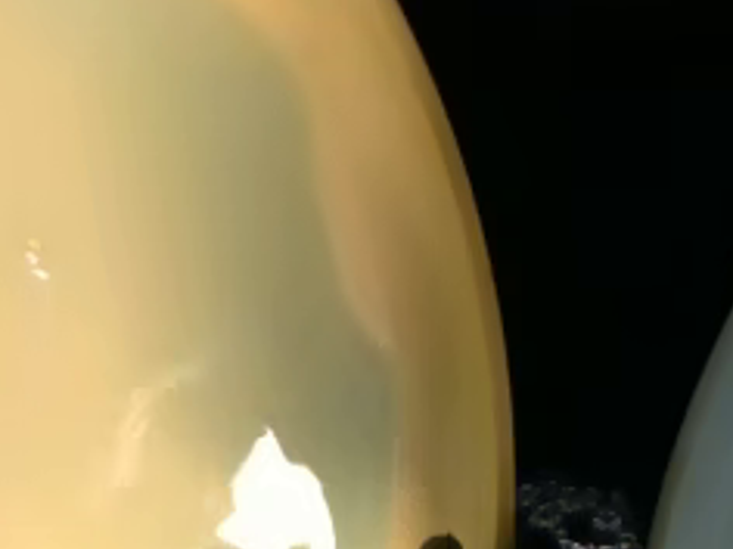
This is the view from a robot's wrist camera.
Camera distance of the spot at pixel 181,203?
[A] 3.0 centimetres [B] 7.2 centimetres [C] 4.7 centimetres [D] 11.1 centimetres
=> [D]
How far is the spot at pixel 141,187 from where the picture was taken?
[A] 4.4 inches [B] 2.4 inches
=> [A]
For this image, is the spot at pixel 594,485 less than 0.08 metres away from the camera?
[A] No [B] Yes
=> [A]
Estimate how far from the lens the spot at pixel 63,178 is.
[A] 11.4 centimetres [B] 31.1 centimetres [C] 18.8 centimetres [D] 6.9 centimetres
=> [A]
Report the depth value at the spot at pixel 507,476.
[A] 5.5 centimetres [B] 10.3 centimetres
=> [B]
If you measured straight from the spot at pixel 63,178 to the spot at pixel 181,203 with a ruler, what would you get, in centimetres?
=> 1.4 centimetres
